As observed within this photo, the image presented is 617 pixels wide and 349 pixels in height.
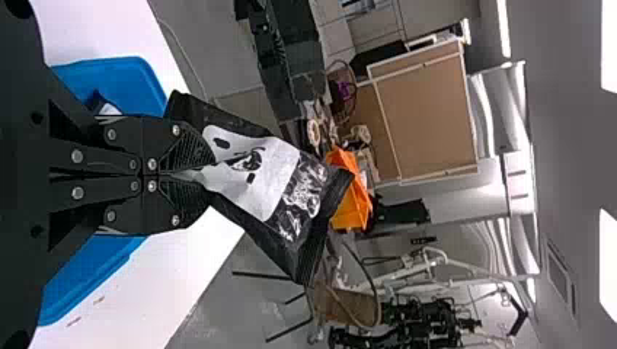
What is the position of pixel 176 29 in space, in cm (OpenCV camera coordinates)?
(-83.2, -87.9, 191.7)

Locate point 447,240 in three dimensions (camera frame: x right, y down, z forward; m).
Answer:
(2.108, 1.059, 4.930)

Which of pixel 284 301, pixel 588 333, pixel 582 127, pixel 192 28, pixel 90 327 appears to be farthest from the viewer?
pixel 588 333

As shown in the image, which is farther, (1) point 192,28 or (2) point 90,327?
(1) point 192,28

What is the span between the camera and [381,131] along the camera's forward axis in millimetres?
3765

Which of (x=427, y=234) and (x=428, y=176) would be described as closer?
(x=428, y=176)

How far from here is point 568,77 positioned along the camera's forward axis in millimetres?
3210

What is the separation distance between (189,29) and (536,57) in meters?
3.812

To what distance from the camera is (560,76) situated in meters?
3.325

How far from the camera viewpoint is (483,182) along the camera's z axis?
5.112 meters

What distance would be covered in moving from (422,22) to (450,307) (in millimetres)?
4252

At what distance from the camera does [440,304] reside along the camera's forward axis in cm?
273.4

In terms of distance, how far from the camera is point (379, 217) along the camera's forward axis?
535.3 centimetres

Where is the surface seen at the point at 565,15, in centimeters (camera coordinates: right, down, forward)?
(247.1, -154.9, 306.8)

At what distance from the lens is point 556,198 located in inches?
154.55

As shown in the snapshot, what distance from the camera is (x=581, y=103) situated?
311.3 centimetres

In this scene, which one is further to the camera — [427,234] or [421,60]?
[427,234]

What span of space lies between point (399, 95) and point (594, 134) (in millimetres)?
1894

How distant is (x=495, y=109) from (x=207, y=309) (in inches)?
156.03

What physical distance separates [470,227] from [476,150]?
64.96 inches

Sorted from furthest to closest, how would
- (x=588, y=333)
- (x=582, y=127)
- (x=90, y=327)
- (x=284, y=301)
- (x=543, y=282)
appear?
(x=543, y=282) > (x=588, y=333) > (x=582, y=127) > (x=284, y=301) > (x=90, y=327)

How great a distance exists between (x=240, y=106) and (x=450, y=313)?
94.75 inches

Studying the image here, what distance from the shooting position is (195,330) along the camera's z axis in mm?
1573
